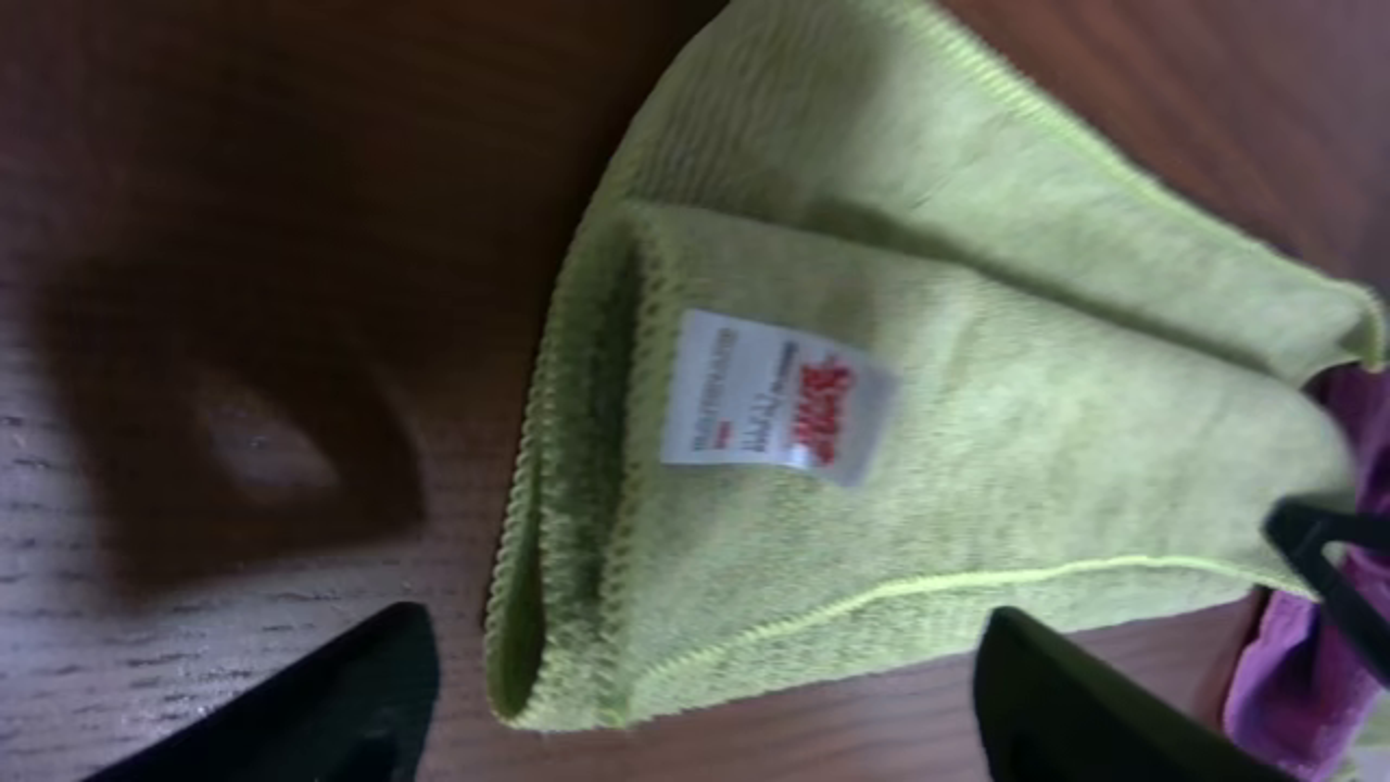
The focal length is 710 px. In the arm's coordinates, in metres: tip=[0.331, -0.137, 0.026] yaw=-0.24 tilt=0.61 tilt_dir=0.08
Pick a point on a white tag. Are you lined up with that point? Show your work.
White tag: at (778, 394)
Where the gripper would land, going straight down: (657, 609)
Offset right in the image: about 0.023 m
Offset up in the image: about 0.028 m
Image right, in the arm's axes = (cos(yaw), sin(yaw)) = (cos(-0.24), sin(-0.24)) = (0.971, -0.238)
Image up, in the arm's axes = (-sin(yaw), cos(yaw)) = (0.238, 0.971)
Move = offset right * image right + offset up * image up = 0.023 * (0.971, -0.238) + 0.028 * (0.238, 0.971) = (0.029, 0.022) m
Goal = tip + move = (0.331, -0.137) + (0.029, 0.022) = (0.360, -0.115) m
Distance to move = sqrt(0.029^2 + 0.022^2) = 0.036 m
Lined up (within 0.02 m)? 0.036 >= 0.02, so no
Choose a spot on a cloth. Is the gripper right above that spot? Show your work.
Cloth: at (856, 196)
Where the gripper would land, going straight down: (657, 609)
Offset right in the image: about 0.057 m
Offset up in the image: about 0.058 m
Image right, in the arm's axes = (cos(yaw), sin(yaw)) = (cos(-0.24), sin(-0.24)) = (0.971, -0.238)
Image up, in the arm's axes = (-sin(yaw), cos(yaw)) = (0.238, 0.971)
Move = offset right * image right + offset up * image up = 0.057 * (0.971, -0.238) + 0.058 * (0.238, 0.971) = (0.069, 0.043) m
Goal = tip + move = (0.331, -0.137) + (0.069, 0.043) = (0.400, -0.094) m
Distance to move = sqrt(0.069^2 + 0.043^2) = 0.081 m
Lined up (within 0.02 m)? 0.081 >= 0.02, so no
